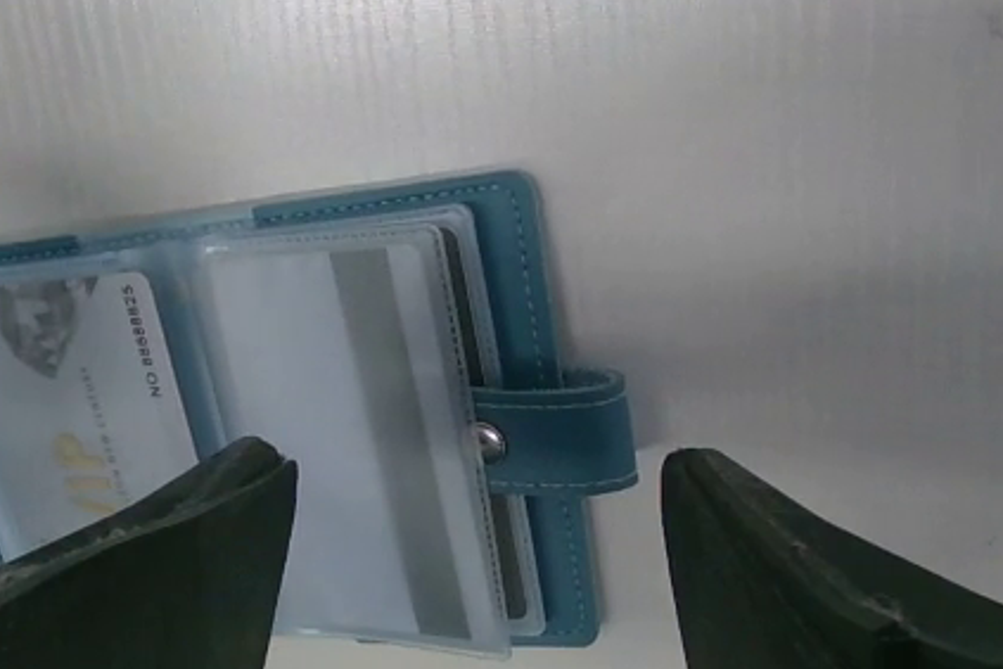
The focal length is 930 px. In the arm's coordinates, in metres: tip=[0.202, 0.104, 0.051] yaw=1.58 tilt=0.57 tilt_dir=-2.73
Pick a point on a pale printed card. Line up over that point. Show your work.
Pale printed card: at (69, 418)
Going straight down, the gripper lands at: (519, 378)
Offset right in the picture ≈ -0.101 m
Offset up in the picture ≈ -0.019 m
Picture right, in the arm's axes = (cos(yaw), sin(yaw)) = (cos(1.58), sin(1.58)) = (-0.009, 1.000)
Picture up, in the arm's axes = (-sin(yaw), cos(yaw)) = (-1.000, -0.009)
Move = offset right × picture right + offset up × picture up = -0.101 × (-0.009, 1.000) + (-0.019) × (-1.000, -0.009) = (0.020, -0.101) m
New position = tip + move = (0.202, 0.104) + (0.020, -0.101) = (0.222, 0.003) m
Distance to move = √(0.020² + (-0.101)²) = 0.103 m
Lined up already (within 0.02 m)? 0.103 ≥ 0.02, so no
